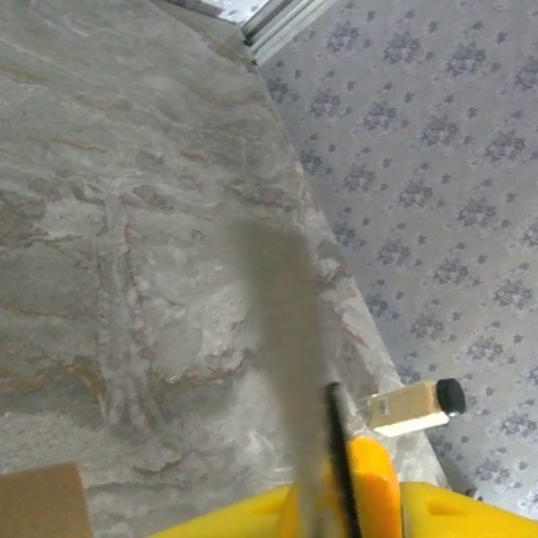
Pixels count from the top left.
(1) How about the small beige bottle, does it exceed 4 cm across? Answer yes or no.
Solution: Yes
(2) Please report the distance between the lens and the small beige bottle. Measure in cm.
Solution: 56.8
